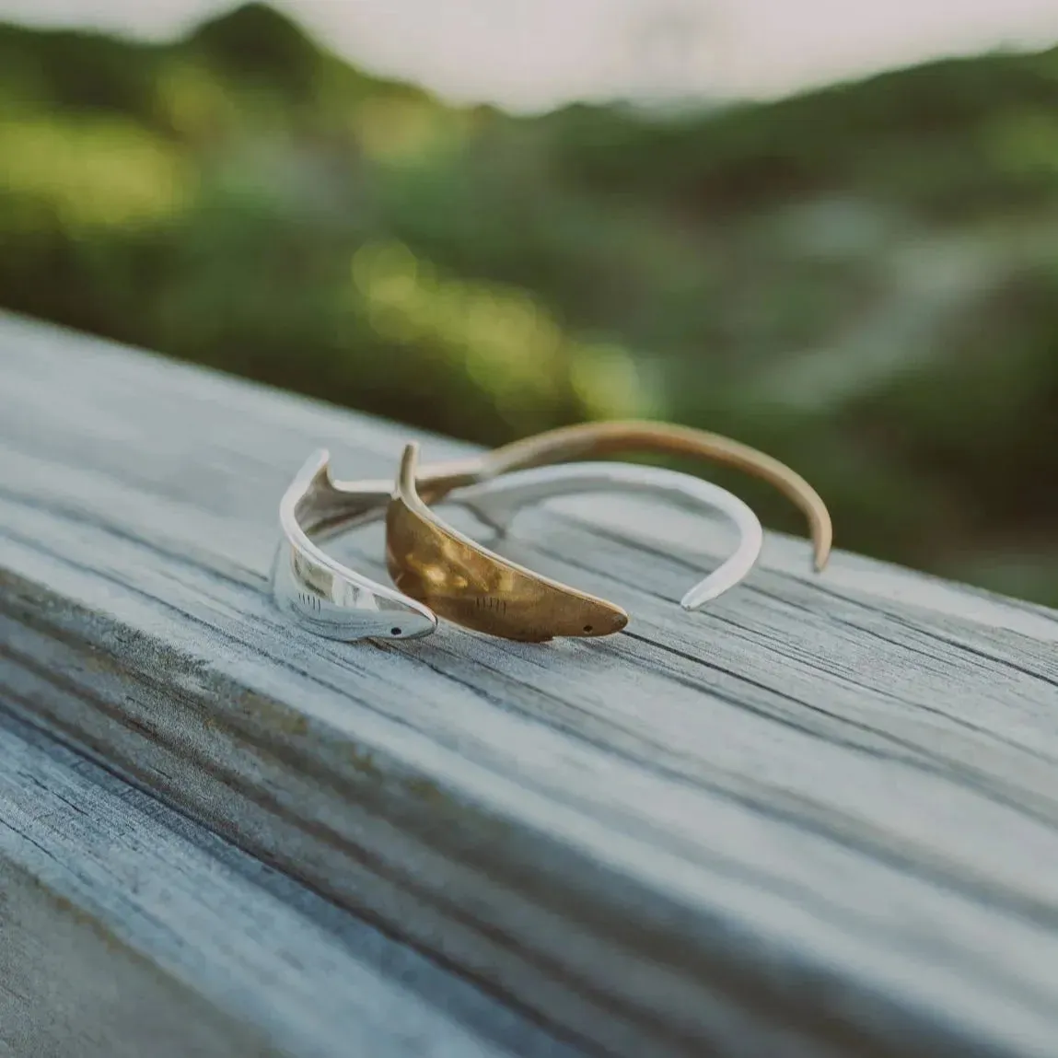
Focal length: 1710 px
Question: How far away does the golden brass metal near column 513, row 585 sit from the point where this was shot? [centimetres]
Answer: 20.3

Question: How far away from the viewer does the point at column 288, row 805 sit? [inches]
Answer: 7.2

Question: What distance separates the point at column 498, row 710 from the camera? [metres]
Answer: 0.188

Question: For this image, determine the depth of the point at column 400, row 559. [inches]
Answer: 8.7

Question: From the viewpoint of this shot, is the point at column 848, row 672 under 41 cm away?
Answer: Yes.

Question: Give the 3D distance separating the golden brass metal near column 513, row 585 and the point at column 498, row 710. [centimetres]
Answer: 2.0

